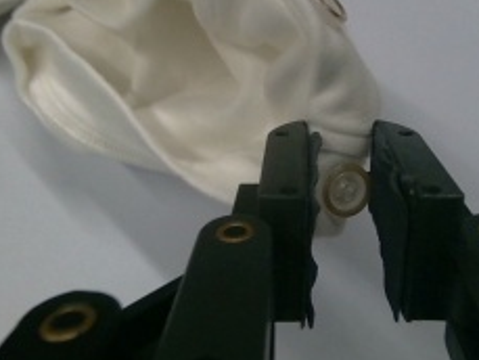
Say the depth of the metal snap. (Unit: millimeters) 98
In the real world, how wide is the metal snap? (Unit: millimeters) 10
